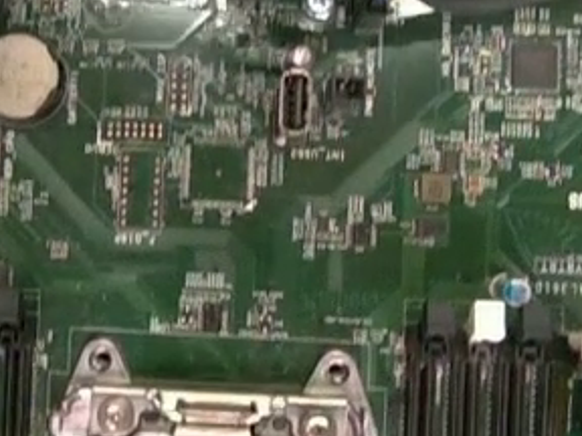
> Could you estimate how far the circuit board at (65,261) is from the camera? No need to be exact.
19 cm
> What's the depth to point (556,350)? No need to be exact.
19 cm
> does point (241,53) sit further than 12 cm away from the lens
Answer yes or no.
Yes
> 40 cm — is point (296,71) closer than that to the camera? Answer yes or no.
Yes
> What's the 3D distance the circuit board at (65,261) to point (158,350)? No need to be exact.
3 cm
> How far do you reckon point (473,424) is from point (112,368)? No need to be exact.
8 cm
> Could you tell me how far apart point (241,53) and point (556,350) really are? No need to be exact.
10 cm
